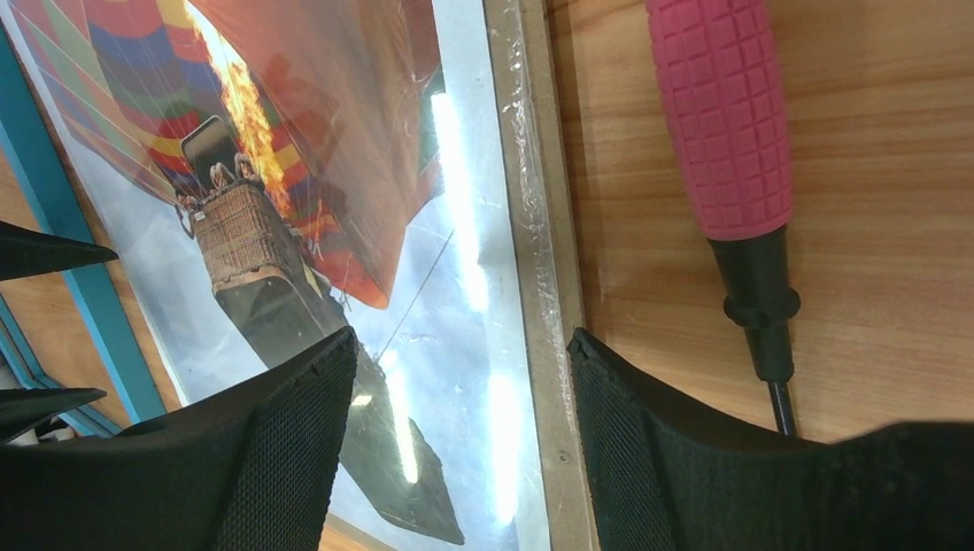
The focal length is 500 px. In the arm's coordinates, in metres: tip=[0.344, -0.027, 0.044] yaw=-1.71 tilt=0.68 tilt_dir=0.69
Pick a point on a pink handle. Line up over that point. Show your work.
Pink handle: at (718, 71)
Going straight down, the gripper lands at: (498, 307)
Gap right in the image ≈ 0.057 m
Gap up in the image ≈ 0.076 m
Image right, in the arm's axes = (cos(yaw), sin(yaw)) = (cos(-1.71), sin(-1.71)) = (-0.139, -0.990)
Image up, in the arm's axes = (-sin(yaw), cos(yaw)) = (0.990, -0.139)
Move = gap right · image right + gap up · image up = 0.057 · (-0.139, -0.990) + 0.076 · (0.990, -0.139) = (0.067, -0.067) m
Goal = tip + move = (0.344, -0.027) + (0.067, -0.067) = (0.411, -0.094) m
Length of the move = √(0.067² + (-0.067)²) = 0.095 m
Lined up already (within 0.02 m)? 0.095 ≥ 0.02, so no
